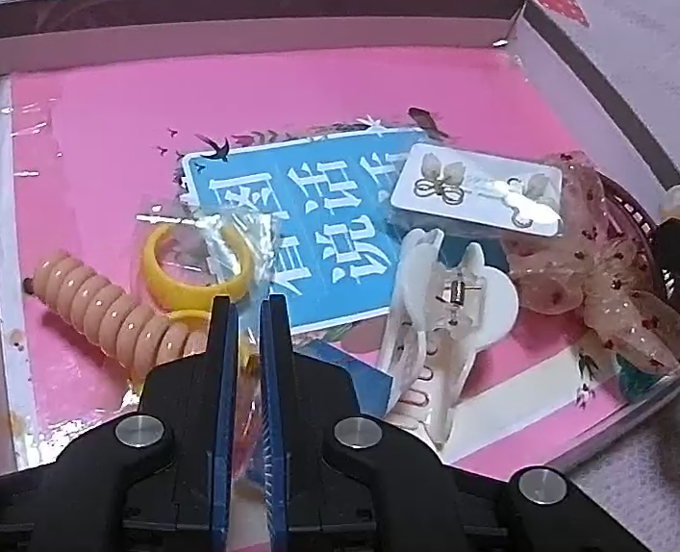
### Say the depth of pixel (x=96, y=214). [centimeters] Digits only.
20.0

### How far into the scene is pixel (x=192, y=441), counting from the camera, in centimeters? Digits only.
8.3

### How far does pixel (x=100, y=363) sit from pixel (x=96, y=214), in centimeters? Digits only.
5.8

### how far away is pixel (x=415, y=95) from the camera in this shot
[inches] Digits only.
11.2

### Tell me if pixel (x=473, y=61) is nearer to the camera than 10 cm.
nope

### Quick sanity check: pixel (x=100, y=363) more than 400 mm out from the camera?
nope

